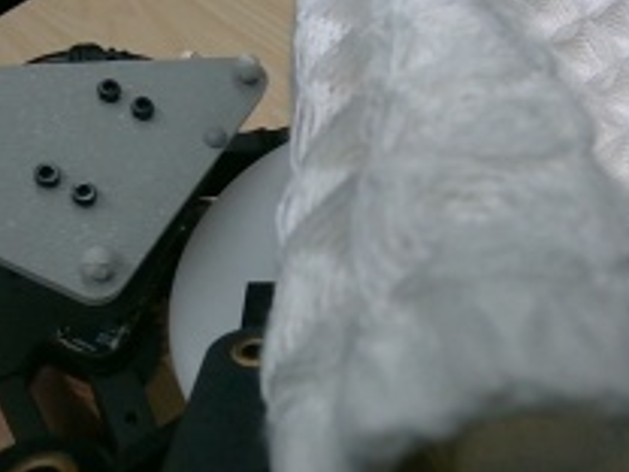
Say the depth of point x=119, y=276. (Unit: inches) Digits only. 4.3
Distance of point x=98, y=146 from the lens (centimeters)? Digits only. 11.7
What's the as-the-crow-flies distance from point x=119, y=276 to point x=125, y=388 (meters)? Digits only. 0.060
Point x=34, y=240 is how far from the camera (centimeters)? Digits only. 10.7
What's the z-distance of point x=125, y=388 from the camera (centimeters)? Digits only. 16.0
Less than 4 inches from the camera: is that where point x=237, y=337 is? Yep.
